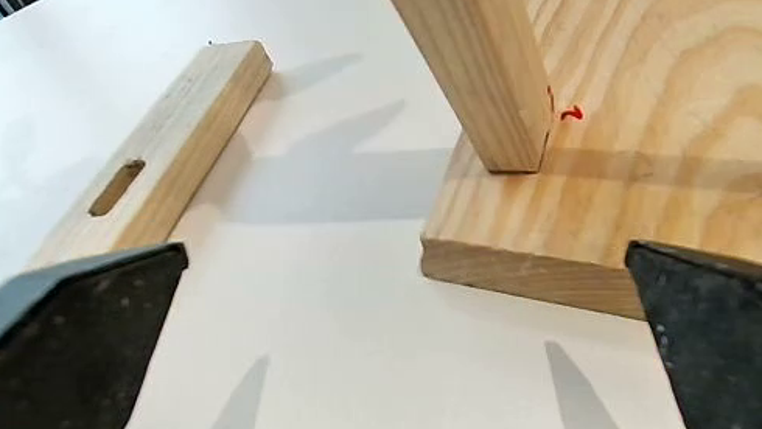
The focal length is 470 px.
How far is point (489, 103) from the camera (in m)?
0.13
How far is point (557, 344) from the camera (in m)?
0.14
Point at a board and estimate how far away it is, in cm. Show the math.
Position in the image: (140, 193)
Endpoints: (128, 140), (194, 193)
Apparent span = √((194 − 128)² + (193 − 140)²) = 85 px
Real span ≈ 3.7 cm
Distance from the camera = focal length × real span / apparent span = 470 × 3.7 / 85 = 20.5 cm
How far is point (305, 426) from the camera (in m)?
0.14
